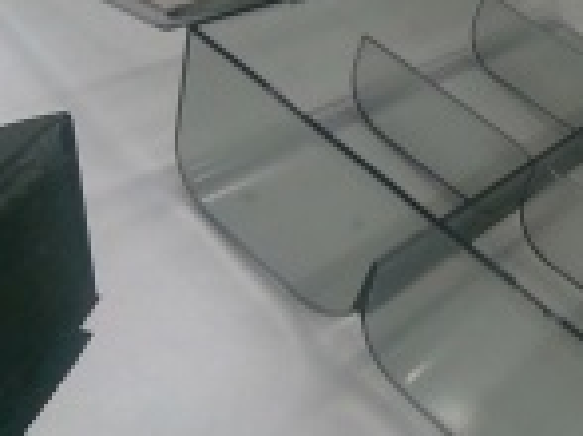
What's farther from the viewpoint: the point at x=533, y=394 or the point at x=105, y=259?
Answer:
The point at x=105, y=259
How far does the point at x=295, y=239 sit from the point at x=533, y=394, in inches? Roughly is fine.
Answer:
2 inches
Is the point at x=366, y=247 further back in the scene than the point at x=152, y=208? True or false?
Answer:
False
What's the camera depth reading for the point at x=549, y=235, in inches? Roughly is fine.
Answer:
9 inches
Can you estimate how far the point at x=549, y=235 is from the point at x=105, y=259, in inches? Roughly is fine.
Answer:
5 inches
